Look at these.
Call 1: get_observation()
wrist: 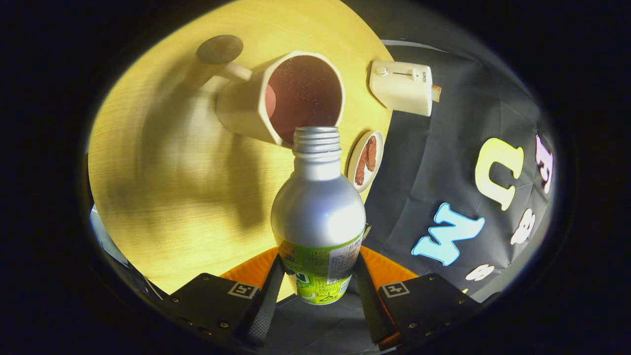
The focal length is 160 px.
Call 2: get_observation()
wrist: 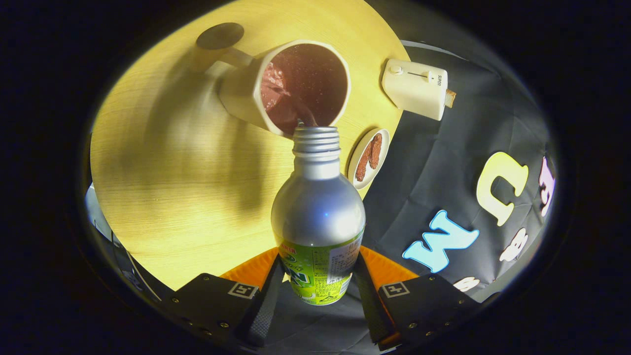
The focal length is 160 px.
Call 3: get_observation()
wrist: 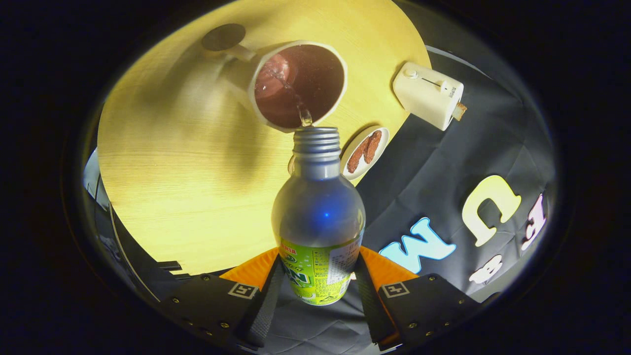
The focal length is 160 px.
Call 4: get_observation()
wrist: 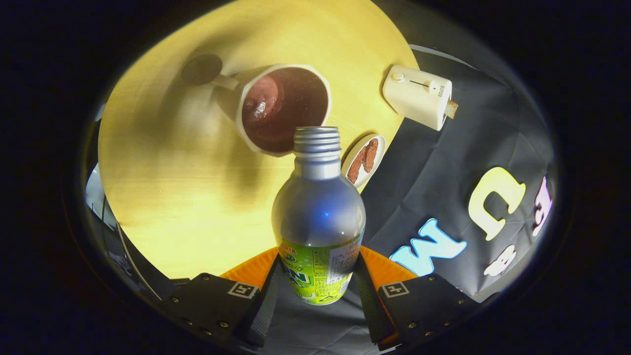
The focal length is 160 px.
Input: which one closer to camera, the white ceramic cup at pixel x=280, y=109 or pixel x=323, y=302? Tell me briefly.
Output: Looks like pixel x=323, y=302.
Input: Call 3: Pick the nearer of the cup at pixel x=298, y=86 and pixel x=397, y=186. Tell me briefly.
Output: Closer: the cup at pixel x=298, y=86
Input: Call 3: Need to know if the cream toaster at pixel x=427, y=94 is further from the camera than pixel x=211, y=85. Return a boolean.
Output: true
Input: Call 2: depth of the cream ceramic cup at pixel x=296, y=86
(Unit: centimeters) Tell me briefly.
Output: Maybe 15.0 cm.
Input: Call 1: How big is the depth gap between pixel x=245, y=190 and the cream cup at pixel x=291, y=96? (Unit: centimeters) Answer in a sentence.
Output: The gap is 5.2 cm.
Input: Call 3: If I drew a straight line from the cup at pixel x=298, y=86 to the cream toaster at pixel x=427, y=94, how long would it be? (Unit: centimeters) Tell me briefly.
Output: 31.8 cm or so.
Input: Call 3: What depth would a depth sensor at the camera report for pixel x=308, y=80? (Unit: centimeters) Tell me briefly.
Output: About 14.2 cm from the camera.
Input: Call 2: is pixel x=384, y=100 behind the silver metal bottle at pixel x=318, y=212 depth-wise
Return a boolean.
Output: true
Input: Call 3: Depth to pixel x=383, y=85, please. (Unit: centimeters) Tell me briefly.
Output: Estimated at 30.5 cm.
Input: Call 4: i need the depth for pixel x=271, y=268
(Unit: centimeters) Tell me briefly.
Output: Somewhere near 9.9 cm.
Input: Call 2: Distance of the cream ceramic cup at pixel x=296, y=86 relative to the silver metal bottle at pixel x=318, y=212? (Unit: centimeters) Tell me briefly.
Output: roughly 16.0 cm
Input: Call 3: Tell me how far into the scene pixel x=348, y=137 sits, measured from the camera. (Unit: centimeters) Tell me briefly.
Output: Somewhere near 38.3 cm.
